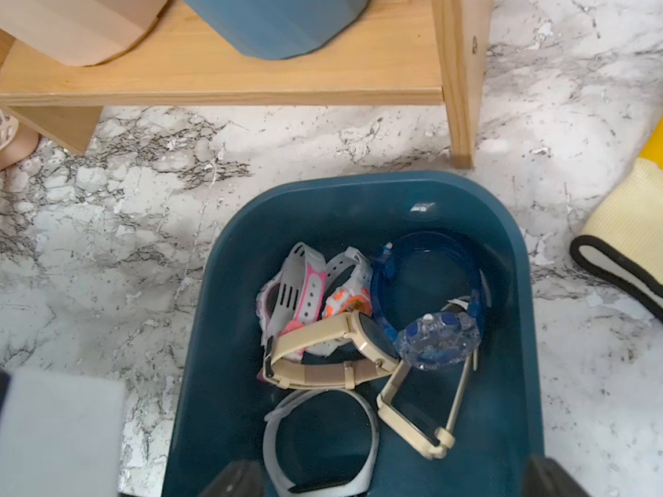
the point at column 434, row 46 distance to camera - 20 cm
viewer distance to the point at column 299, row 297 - 24 cm
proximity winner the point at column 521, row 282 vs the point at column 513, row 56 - the point at column 521, row 282
